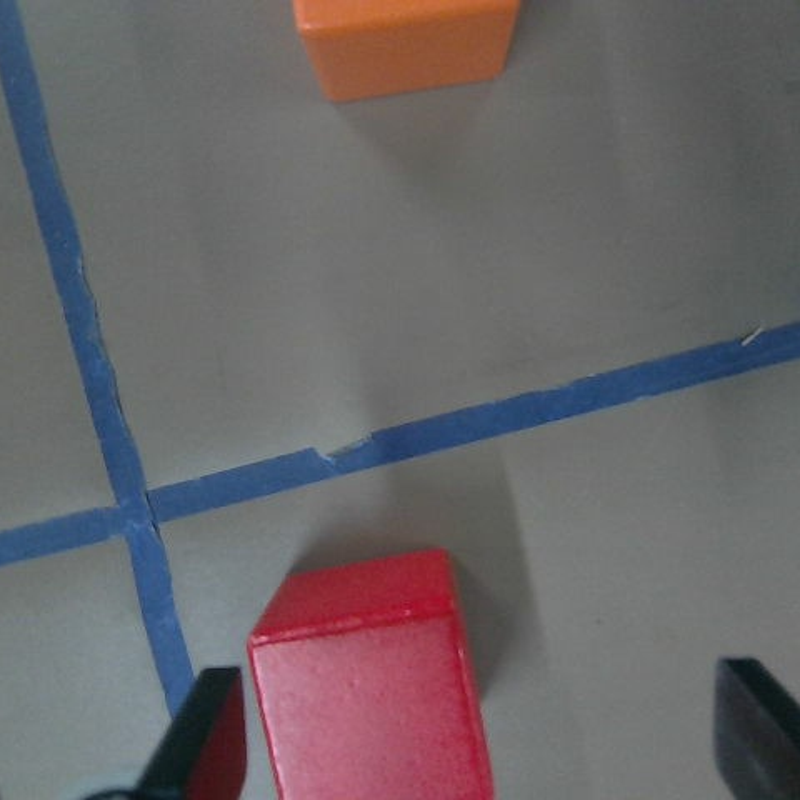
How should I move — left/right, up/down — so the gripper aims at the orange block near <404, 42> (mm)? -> 15 millimetres left, then 137 millimetres up
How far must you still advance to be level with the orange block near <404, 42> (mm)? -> 34 millimetres
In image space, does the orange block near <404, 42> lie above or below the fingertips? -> above
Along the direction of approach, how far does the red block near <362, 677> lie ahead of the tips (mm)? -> 11 millimetres
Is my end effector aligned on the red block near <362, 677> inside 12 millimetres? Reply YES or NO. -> NO
